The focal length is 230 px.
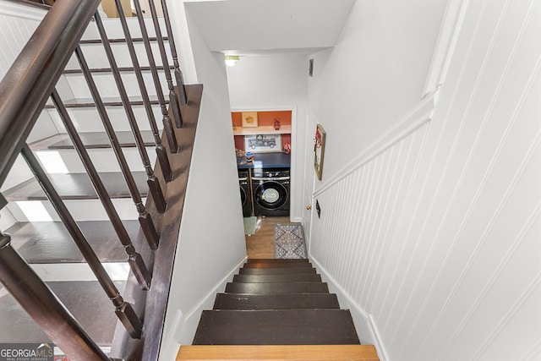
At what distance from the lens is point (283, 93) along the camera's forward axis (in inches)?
143

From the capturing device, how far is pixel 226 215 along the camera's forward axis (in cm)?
221

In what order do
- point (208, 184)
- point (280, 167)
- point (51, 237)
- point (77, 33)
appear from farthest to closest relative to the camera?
point (280, 167) > point (208, 184) > point (51, 237) > point (77, 33)

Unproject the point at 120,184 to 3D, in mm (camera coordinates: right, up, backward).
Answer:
(-851, -24, -1313)

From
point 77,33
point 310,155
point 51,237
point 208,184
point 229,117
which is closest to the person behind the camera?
point 77,33

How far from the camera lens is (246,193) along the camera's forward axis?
4.81m

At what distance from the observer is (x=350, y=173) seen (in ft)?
4.79

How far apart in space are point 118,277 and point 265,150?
411 centimetres

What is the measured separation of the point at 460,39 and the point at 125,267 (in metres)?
1.47

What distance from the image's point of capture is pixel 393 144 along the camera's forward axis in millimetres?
908

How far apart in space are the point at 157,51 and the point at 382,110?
165 cm

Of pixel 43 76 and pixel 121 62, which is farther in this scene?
pixel 121 62

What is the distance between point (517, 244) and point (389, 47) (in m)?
0.84

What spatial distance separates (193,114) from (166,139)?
234 mm

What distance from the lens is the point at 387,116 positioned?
3.16 ft

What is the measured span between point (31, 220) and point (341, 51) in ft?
7.23

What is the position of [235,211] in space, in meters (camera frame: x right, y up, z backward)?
(-0.39, -0.35, -2.59)

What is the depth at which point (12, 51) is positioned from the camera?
4.57 feet

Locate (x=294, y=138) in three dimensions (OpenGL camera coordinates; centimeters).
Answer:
(42, 74, -404)

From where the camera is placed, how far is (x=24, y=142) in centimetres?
46

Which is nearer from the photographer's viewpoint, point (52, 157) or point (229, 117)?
point (52, 157)

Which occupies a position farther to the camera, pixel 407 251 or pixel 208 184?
pixel 208 184

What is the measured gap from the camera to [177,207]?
44.4 inches
